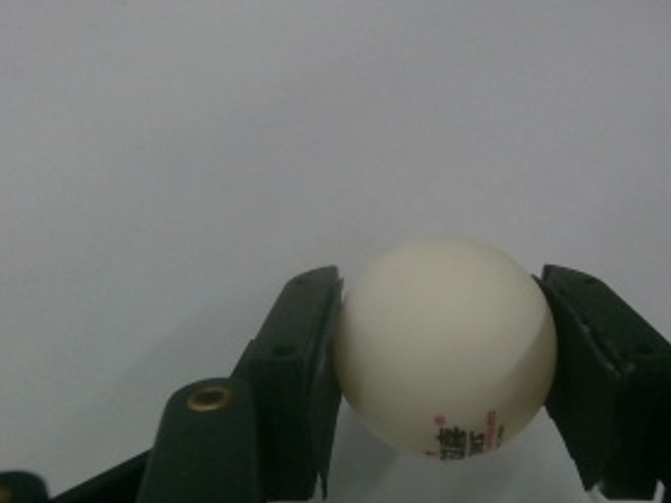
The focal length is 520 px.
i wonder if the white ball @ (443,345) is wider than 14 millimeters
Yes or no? yes
